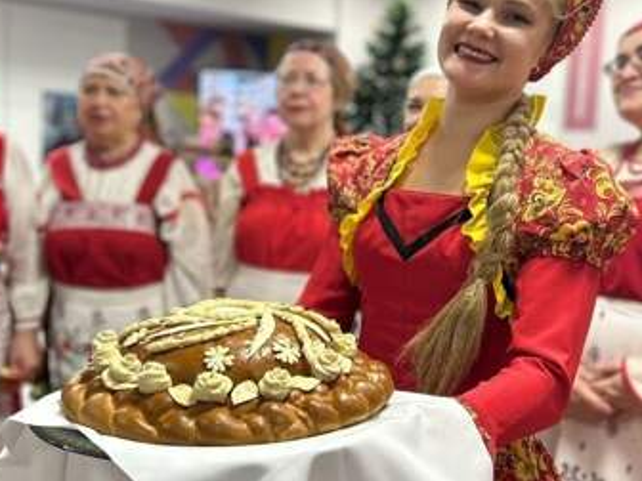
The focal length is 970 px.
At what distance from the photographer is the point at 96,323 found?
296 centimetres

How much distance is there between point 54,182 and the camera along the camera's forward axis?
3019mm

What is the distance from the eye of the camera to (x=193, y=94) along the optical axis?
34.6 ft

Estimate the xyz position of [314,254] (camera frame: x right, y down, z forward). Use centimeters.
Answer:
(-2, 4, 296)

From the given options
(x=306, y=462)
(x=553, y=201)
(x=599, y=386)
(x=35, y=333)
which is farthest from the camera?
(x=35, y=333)

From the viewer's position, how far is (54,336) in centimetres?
302

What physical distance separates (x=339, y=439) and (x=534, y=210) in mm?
430

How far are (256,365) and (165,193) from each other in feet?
6.71

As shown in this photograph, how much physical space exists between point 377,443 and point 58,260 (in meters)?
2.17

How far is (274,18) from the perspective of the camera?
928cm

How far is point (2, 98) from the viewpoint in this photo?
939 cm

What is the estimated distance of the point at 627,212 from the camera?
125cm

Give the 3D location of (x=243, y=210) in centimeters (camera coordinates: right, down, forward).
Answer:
(-25, -10, 312)

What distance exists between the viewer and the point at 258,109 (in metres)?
9.85

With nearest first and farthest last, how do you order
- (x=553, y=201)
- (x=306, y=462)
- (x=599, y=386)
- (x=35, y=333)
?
(x=306, y=462)
(x=553, y=201)
(x=599, y=386)
(x=35, y=333)

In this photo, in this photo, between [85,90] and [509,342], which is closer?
[509,342]

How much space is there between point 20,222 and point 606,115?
6.51 meters

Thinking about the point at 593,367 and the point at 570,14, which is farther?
the point at 593,367

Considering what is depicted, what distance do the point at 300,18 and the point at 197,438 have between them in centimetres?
881

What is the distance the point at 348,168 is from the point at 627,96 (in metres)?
1.07

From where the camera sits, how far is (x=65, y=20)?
9.52 m

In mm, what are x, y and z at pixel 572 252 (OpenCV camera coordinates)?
(316, 16, 1214)
